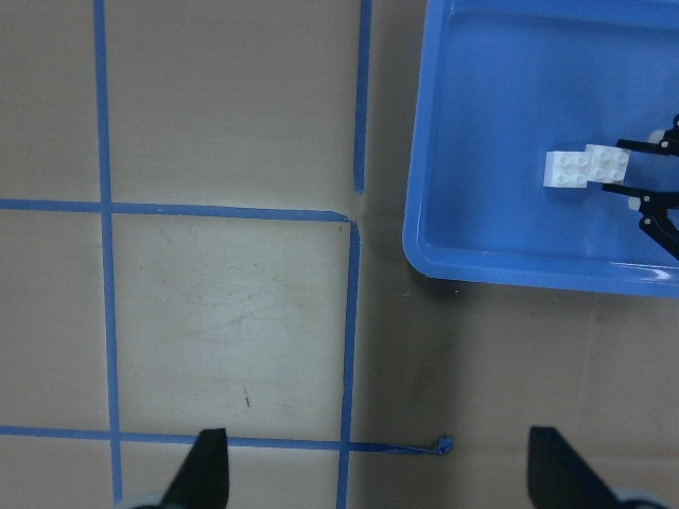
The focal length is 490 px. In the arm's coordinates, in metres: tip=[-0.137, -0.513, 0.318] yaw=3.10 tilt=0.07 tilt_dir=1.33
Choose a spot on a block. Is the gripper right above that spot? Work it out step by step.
Block: at (567, 169)
Spot straight below the gripper: (359, 258)
Gap right in the image ≈ 0.187 m
Gap up in the image ≈ 0.084 m
Image right, in the arm's axes = (cos(yaw), sin(yaw)) = (cos(3.10), sin(3.10)) = (-0.999, 0.042)
Image up, in the arm's axes = (-sin(yaw), cos(yaw)) = (-0.042, -0.999)
Move = gap right × image right + gap up × image up = 0.187 × (-0.999, 0.042) + 0.084 × (-0.042, -0.999) = (-0.190, -0.076) m
Goal = tip + move = (-0.137, -0.513) + (-0.190, -0.076) = (-0.327, -0.589) m
Length of the move = √((-0.190)² + (-0.076)²) = 0.205 m
Lined up (within 0.02 m)? 0.205 ≥ 0.02, so no
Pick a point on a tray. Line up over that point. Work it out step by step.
Tray: at (524, 79)
Spot straight below the gripper: (359, 258)
Gap right in the image ≈ 0.152 m
Gap up in the image ≈ 0.165 m
Image right, in the arm's axes = (cos(yaw), sin(yaw)) = (cos(3.10), sin(3.10)) = (-0.999, 0.042)
Image up, in the arm's axes = (-sin(yaw), cos(yaw)) = (-0.042, -0.999)
Move = gap right × image right + gap up × image up = 0.152 × (-0.999, 0.042) + 0.165 × (-0.042, -0.999) = (-0.159, -0.158) m
Goal = tip + move = (-0.137, -0.513) + (-0.159, -0.158) = (-0.296, -0.671) m
Length of the move = √((-0.159)² + (-0.158)²) = 0.224 m
Lined up to begin with (within 0.02 m)? 0.224 ≥ 0.02, so no
